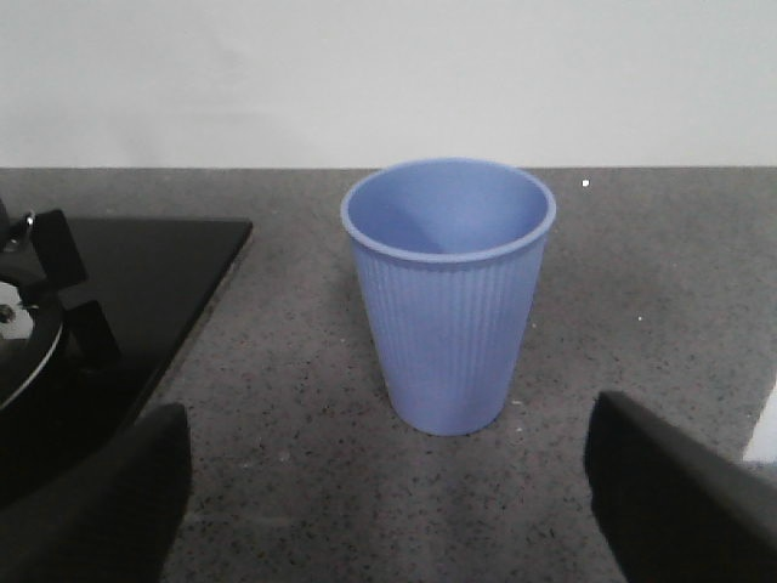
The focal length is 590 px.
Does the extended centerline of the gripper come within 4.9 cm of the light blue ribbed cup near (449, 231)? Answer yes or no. yes
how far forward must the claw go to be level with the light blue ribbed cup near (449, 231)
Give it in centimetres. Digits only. 17.0
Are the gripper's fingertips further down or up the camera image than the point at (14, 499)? up
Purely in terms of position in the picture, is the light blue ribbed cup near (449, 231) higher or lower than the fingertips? higher
